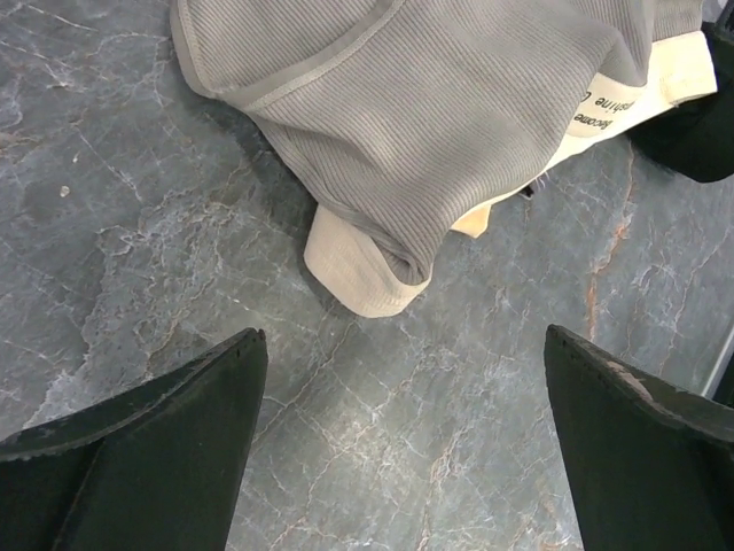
the surface at 367,191 to the surface at 254,333 dist (mm): 63
the surface at 709,127 depth estimate (mm): 264
measured depth of the surface at 367,191 (mm): 172
the surface at 72,493 z-depth (mm): 67
camera range to the surface at 257,351 (mm): 141
the surface at 254,333 depth estimate (mm): 143
est. distance the surface at 72,493 to the surface at 723,348 (mm): 382
which nearer the surface at 616,318 vs the surface at 723,348: surface at 616,318
